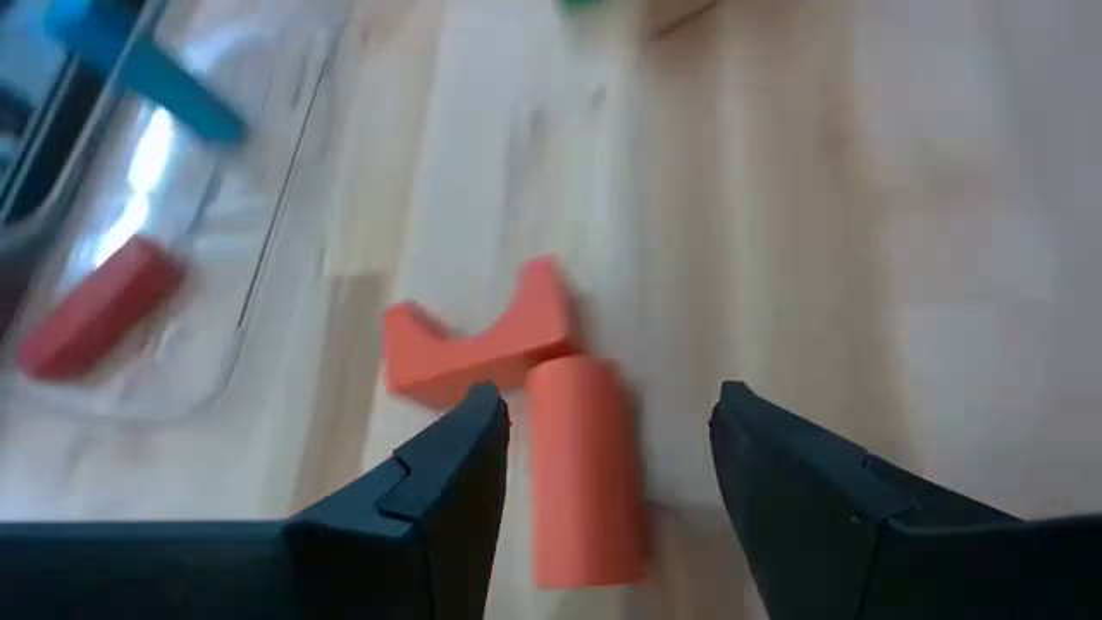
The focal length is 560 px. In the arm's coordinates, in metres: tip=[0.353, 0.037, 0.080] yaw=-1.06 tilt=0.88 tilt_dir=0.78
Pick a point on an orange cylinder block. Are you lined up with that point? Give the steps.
Orange cylinder block: at (586, 465)
Spot straight below the gripper: (662, 482)
Gap right in the picture: about -0.018 m
Gap up in the picture: about 0.001 m
Picture right, in the arm's axes = (cos(yaw), sin(yaw)) = (cos(-1.06), sin(-1.06)) = (0.489, -0.872)
Picture up, in the arm's axes = (-sin(yaw), cos(yaw)) = (0.872, 0.489)
Move = gap right * picture right + gap up * picture up = -0.018 * (0.489, -0.872) + 0.001 * (0.872, 0.489) = (-0.008, 0.016) m
Goal = tip + move = (0.353, 0.037) + (-0.008, 0.016) = (0.345, 0.053) m
Length of the move = sqrt((-0.008)^2 + 0.016^2) = 0.018 m
Lined up (within 0.02 m)? 0.018 < 0.02, so yes
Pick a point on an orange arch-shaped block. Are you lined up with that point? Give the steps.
Orange arch-shaped block: at (482, 336)
Spot straight below the gripper: (662, 482)
Gap right in the picture: about -0.046 m
Gap up in the picture: about 0.039 m
Picture right, in the arm's axes = (cos(yaw), sin(yaw)) = (cos(-1.06), sin(-1.06)) = (0.489, -0.872)
Picture up, in the arm's axes = (-sin(yaw), cos(yaw)) = (0.872, 0.489)
Move = gap right * picture right + gap up * picture up = -0.046 * (0.489, -0.872) + 0.039 * (0.872, 0.489) = (0.012, 0.059) m
Goal = tip + move = (0.353, 0.037) + (0.012, 0.059) = (0.365, 0.096) m
Length of the move = sqrt(0.012^2 + 0.059^2) = 0.060 m
Lined up (within 0.02 m)? 0.060 >= 0.02, so no
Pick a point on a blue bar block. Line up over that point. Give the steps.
Blue bar block: at (147, 69)
Spot straight below the gripper: (662, 482)
Gap right in the picture: about -0.195 m
Gap up in the picture: about 0.171 m
Picture right, in the arm's axes = (cos(yaw), sin(yaw)) = (cos(-1.06), sin(-1.06)) = (0.489, -0.872)
Picture up, in the arm's axes = (-sin(yaw), cos(yaw)) = (0.872, 0.489)
Move = gap right * picture right + gap up * picture up = -0.195 * (0.489, -0.872) + 0.171 * (0.872, 0.489) = (0.054, 0.254) m
Goal = tip + move = (0.353, 0.037) + (0.054, 0.254) = (0.407, 0.291) m
Length of the move = sqrt(0.054^2 + 0.254^2) = 0.260 m
Lined up to begin with (within 0.02 m)? 0.260 >= 0.02, so no
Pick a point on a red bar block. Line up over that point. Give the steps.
Red bar block: at (95, 310)
Spot straight below the gripper: (662, 482)
Gap right in the picture: about -0.240 m
Gap up in the picture: about 0.083 m
Picture right, in the arm's axes = (cos(yaw), sin(yaw)) = (cos(-1.06), sin(-1.06)) = (0.489, -0.872)
Picture up, in the arm's axes = (-sin(yaw), cos(yaw)) = (0.872, 0.489)
Move = gap right * picture right + gap up * picture up = -0.240 * (0.489, -0.872) + 0.083 * (0.872, 0.489) = (-0.045, 0.250) m
Goal = tip + move = (0.353, 0.037) + (-0.045, 0.250) = (0.308, 0.287) m
Length of the move = sqrt((-0.045)^2 + 0.250^2) = 0.254 m
Lined up to begin with (within 0.02 m)? 0.254 >= 0.02, so no
